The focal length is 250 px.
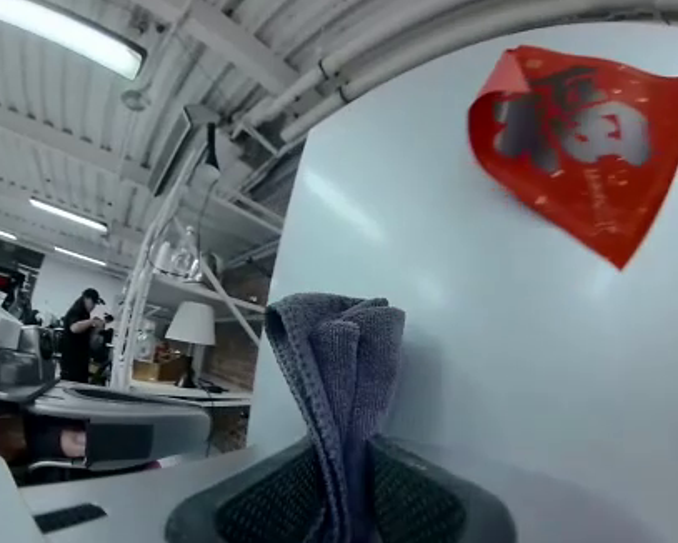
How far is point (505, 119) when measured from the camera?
120 mm

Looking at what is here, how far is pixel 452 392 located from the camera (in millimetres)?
109

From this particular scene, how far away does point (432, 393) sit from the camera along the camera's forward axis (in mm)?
115

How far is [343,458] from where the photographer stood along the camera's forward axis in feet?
0.280

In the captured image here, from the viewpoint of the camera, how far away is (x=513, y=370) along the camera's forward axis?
95 mm

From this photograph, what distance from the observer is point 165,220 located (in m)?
0.851

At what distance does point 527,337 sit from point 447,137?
0.147 m

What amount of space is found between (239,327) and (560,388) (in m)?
1.686

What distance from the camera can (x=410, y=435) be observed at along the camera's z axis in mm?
113

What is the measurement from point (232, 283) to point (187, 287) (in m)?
0.908

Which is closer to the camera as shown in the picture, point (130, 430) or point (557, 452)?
point (557, 452)

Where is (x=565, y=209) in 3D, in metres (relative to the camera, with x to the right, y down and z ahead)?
(0.109, -0.035, 0.099)

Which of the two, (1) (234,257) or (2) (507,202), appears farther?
(1) (234,257)

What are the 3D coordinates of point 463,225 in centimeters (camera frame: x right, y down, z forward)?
(7.2, -2.8, 13.9)

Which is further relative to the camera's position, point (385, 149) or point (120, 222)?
point (120, 222)

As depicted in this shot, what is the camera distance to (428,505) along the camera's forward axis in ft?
0.176

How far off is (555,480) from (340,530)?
9.6 cm

